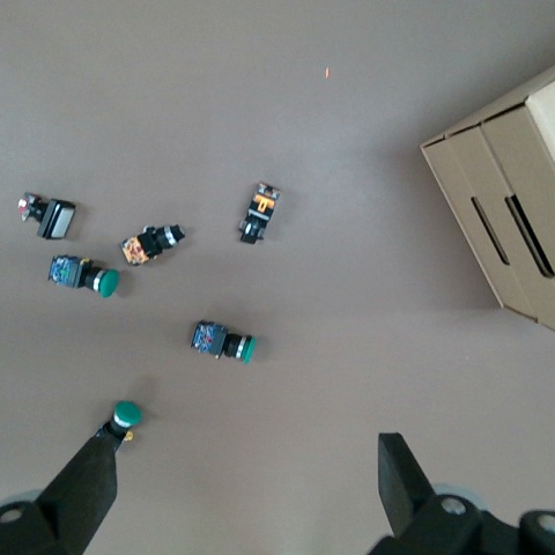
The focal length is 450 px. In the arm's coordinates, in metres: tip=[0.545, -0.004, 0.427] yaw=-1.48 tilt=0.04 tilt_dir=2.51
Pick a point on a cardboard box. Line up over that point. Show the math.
Cardboard box: pixel (540, 172)
Spot straight below the gripper: (274, 276)
Error right in the image ≈ 0.211 m
Error up in the image ≈ 0.112 m
Image right, in the arm's axes = (cos(yaw), sin(yaw)) = (cos(-1.48), sin(-1.48)) = (0.091, -0.996)
Image up, in the arm's axes = (-sin(yaw), cos(yaw)) = (0.996, 0.091)
Move = error right × image right + error up × image up = 0.211 × (0.091, -0.996) + 0.112 × (0.996, 0.091) = (0.131, -0.200) m
New position = tip + move = (0.545, -0.004) + (0.131, -0.200) = (0.676, -0.204) m
Distance to move = √(0.131² + (-0.200)²) = 0.239 m
Lined up before moving (within 0.02 m)? 0.239 ≥ 0.02, so no
